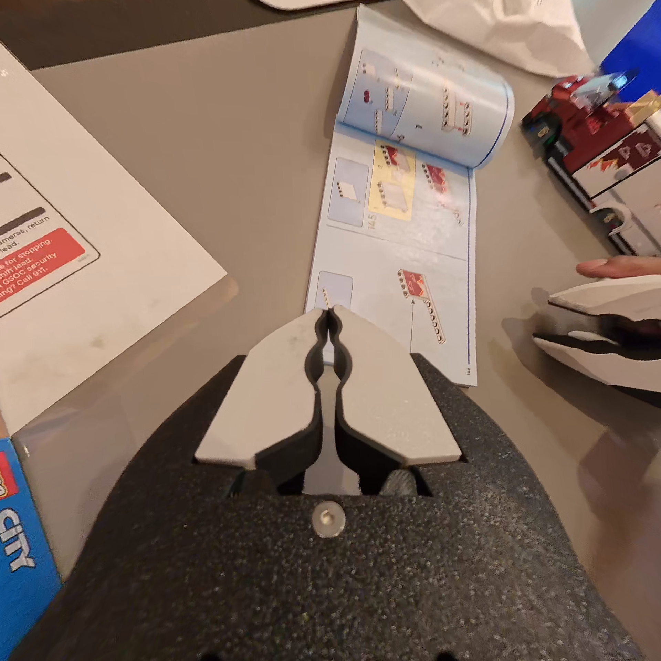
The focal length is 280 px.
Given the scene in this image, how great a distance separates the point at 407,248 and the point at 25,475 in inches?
9.96

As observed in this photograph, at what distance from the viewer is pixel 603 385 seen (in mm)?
230

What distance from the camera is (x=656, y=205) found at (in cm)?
23.8

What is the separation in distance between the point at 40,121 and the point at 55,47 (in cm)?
6.0

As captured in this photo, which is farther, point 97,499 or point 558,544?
point 97,499

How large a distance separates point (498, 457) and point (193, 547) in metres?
0.06

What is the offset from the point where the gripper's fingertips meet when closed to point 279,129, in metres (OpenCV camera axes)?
(-0.038, -0.142, 0.066)

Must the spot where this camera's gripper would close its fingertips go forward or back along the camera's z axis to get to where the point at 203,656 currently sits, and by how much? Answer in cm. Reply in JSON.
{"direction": "back", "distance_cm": 10.8}

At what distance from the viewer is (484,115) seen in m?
0.20

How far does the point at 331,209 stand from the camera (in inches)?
7.93

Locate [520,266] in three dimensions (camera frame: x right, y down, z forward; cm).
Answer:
(16.2, -5.4, 23.7)

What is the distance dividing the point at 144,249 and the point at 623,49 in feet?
1.81

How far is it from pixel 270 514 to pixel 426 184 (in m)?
0.25

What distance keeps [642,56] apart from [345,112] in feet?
1.27

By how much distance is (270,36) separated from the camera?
22.8 centimetres

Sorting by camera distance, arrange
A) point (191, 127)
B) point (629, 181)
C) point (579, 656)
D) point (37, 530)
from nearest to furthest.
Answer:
point (579, 656) → point (37, 530) → point (191, 127) → point (629, 181)

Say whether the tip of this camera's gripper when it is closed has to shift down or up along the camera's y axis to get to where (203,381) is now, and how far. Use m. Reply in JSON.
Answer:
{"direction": "down", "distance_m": 0.039}

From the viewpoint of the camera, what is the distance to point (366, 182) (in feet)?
0.70

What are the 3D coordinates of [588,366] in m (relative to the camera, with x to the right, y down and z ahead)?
(0.177, 0.024, 0.190)

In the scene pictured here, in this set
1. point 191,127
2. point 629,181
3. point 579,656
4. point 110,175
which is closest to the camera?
point 579,656

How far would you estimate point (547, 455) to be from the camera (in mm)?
202

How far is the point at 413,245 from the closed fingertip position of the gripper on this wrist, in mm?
107

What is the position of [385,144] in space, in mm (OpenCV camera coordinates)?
(44, -151, 224)

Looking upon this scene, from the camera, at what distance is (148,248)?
16.8 centimetres

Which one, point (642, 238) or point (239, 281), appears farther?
point (642, 238)

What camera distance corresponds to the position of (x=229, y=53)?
214 mm
